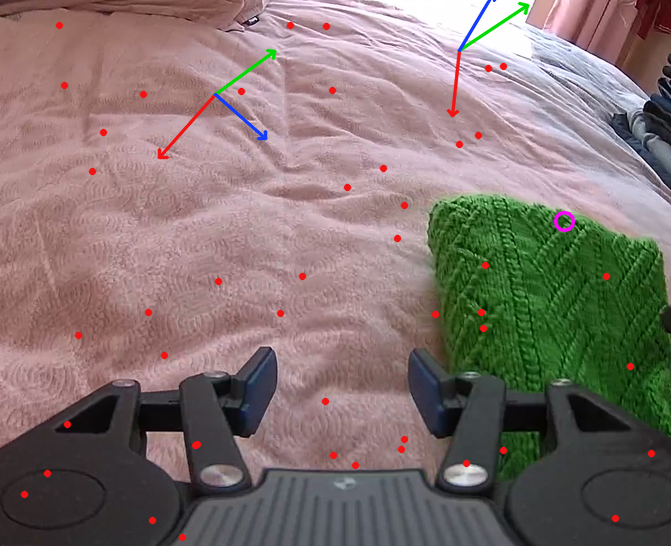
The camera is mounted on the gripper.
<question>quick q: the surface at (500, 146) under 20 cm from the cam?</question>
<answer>No.</answer>
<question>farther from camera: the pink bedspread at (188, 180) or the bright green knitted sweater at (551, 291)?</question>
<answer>The pink bedspread.</answer>
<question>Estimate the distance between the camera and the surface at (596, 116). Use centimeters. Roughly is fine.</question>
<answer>70 cm.</answer>
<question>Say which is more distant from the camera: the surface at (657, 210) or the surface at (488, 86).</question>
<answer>The surface at (488, 86).</answer>
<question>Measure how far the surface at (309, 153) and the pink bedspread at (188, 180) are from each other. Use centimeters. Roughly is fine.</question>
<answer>13 cm.</answer>
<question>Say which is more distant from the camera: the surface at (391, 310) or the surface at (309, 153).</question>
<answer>The surface at (309, 153).</answer>
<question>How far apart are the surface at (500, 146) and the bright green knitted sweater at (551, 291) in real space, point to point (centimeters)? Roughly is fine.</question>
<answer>34 cm.</answer>
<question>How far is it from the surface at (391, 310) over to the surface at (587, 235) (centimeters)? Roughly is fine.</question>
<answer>13 cm.</answer>
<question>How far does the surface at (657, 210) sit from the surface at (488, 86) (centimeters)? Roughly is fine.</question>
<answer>34 cm.</answer>
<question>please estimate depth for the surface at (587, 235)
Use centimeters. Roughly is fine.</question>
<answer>21 cm.</answer>
